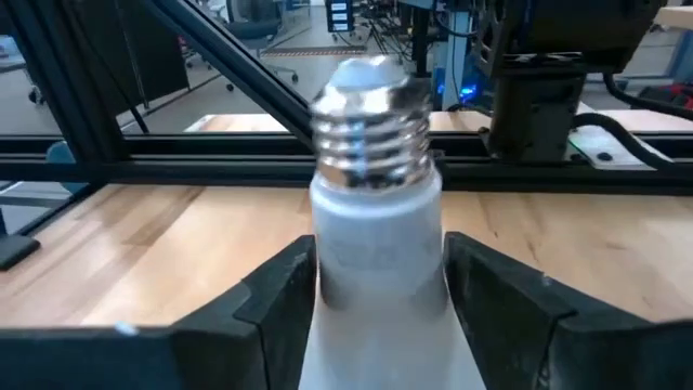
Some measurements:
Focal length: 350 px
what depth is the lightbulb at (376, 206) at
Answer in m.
Maybe 0.082m.
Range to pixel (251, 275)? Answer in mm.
Maybe 77mm.
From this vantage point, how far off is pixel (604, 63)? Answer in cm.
Approximately 21.6cm.
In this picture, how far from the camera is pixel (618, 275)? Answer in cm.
17.3cm.
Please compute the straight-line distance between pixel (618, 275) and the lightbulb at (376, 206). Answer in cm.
Somewhere around 16.2cm.
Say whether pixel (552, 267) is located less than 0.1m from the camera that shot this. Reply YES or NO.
NO
